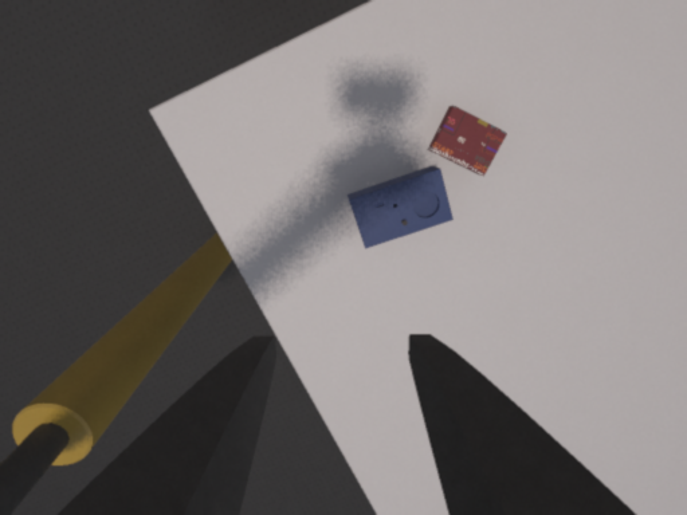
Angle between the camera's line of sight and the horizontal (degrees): 72 degrees
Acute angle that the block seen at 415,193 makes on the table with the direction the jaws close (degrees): 18 degrees
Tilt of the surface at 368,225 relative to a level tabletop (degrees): 0 degrees
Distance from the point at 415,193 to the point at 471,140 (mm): 76 mm
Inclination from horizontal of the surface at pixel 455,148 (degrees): 0 degrees
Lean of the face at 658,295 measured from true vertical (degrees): 90 degrees
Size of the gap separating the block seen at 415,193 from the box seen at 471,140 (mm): 12 mm
